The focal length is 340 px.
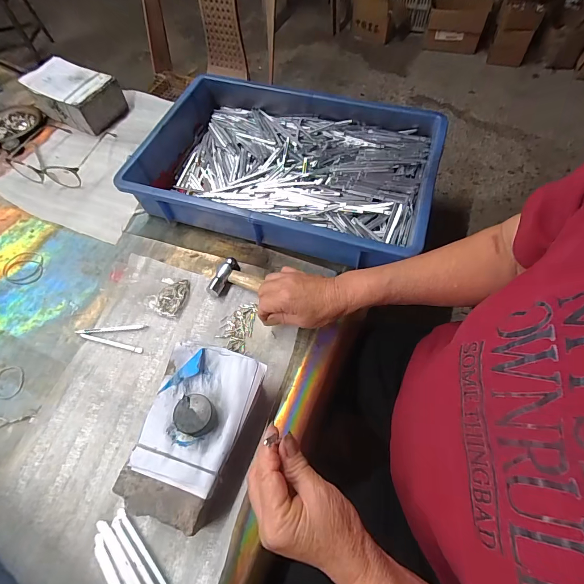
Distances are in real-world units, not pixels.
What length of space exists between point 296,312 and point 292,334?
63 millimetres

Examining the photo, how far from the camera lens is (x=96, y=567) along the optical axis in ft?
1.06

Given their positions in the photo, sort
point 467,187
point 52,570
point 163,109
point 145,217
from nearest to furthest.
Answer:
point 52,570 → point 145,217 → point 163,109 → point 467,187

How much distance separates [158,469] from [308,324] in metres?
0.21

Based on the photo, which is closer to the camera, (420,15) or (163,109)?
(163,109)

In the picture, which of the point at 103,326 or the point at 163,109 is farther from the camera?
the point at 163,109

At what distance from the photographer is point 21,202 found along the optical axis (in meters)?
0.55

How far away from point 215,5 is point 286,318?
0.88 m

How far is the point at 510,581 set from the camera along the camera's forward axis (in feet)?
0.64

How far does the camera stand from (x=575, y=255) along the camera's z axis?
0.670ft

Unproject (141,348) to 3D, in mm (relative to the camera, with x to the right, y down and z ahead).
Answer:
(-190, 72, 435)

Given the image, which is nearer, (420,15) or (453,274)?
(453,274)

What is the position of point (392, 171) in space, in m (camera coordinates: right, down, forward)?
(0.150, -0.180, 0.512)

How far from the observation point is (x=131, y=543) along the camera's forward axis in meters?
0.33

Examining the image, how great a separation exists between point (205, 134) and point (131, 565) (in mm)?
610

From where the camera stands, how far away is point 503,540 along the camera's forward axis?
0.663 feet

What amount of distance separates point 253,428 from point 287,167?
38.9 cm

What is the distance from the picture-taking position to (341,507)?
0.841ft

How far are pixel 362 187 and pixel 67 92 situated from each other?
547 mm

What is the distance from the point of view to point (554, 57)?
1366mm

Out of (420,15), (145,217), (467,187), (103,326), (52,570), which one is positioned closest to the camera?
(52,570)

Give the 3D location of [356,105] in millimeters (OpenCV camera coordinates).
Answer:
(103, -299, 550)

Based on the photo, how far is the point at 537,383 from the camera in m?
0.20
